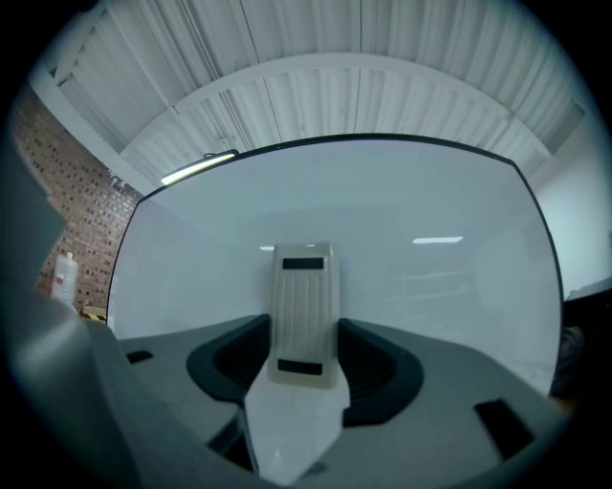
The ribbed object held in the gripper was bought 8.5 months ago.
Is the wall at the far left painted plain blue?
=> No, it is a brick wall.
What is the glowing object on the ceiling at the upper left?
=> It is a long ceiling light.
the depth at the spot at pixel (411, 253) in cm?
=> roughly 12.8 centimetres
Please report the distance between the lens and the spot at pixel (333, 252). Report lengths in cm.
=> roughly 10.6 centimetres
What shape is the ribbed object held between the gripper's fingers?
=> A long rectangle
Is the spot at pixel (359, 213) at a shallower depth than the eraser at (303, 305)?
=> no
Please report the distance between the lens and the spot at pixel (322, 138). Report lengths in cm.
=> roughly 22.2 centimetres
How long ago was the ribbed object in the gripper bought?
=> 8.5 months ago
